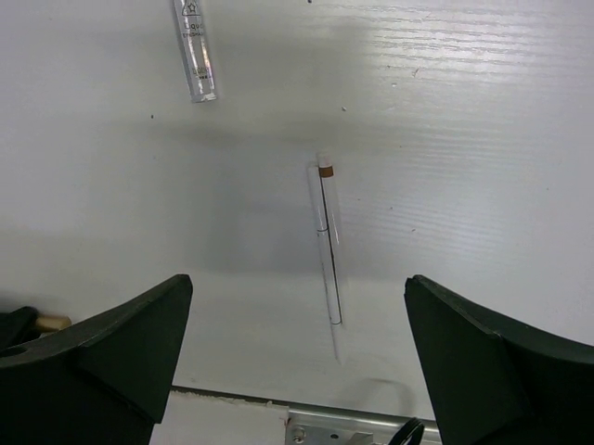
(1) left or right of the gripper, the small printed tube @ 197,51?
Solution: left
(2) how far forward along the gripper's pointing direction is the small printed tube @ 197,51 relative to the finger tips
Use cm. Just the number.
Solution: 11.7
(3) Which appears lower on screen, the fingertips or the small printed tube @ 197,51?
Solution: the fingertips
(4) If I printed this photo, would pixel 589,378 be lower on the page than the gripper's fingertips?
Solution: yes
